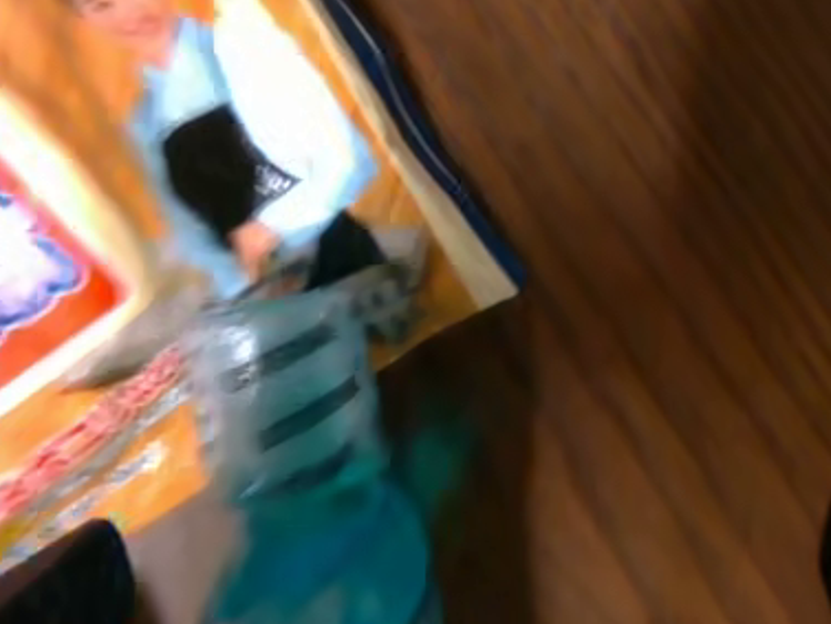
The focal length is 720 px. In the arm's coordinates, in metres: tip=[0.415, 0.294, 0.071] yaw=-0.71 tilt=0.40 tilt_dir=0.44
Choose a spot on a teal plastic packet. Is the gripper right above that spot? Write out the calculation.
Teal plastic packet: at (336, 514)
Going straight down, the gripper lands at: (401, 435)
Offset right in the image ≈ -0.015 m
Offset up in the image ≈ -0.007 m
Image right, in the arm's axes = (cos(yaw), sin(yaw)) = (cos(-0.71), sin(-0.71)) = (0.758, -0.652)
Image up, in the arm's axes = (-sin(yaw), cos(yaw)) = (0.652, 0.758)
Move = offset right × image right + offset up × image up = -0.015 × (0.758, -0.652) + (-0.007) × (0.652, 0.758) = (-0.016, 0.004) m
Target = tip + move = (0.415, 0.294) + (-0.016, 0.004) = (0.399, 0.298) m
Distance to move = √((-0.016)² + 0.004²) = 0.016 m
Lined up (within 0.02 m)? 0.016 < 0.02, so yes
